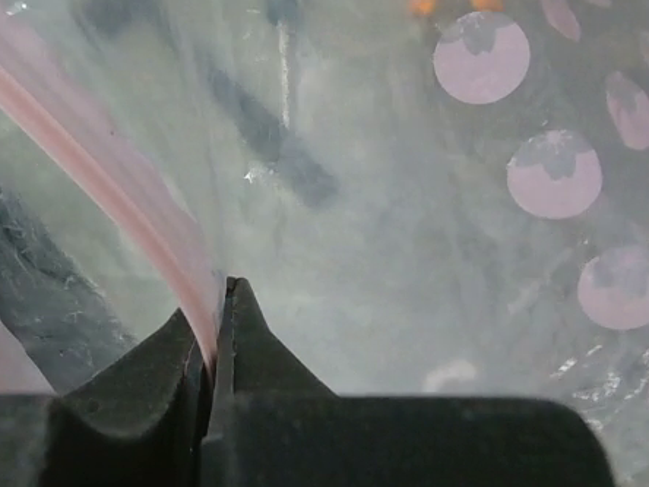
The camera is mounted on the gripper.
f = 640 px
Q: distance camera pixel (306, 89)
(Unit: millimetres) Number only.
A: 376
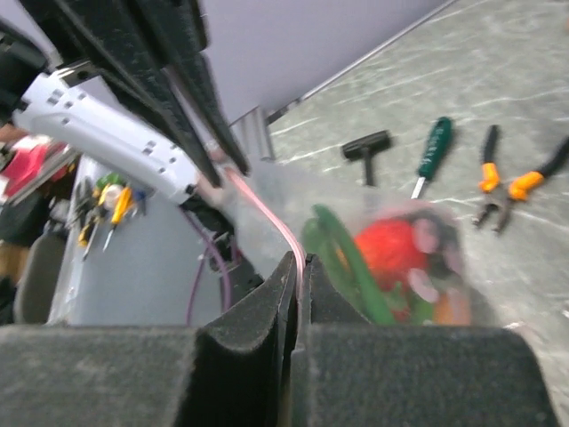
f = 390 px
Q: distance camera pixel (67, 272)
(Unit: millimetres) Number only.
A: 909
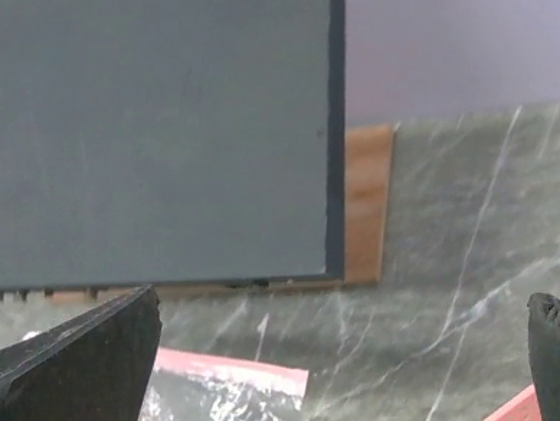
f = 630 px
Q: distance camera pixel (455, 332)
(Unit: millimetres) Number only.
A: 584
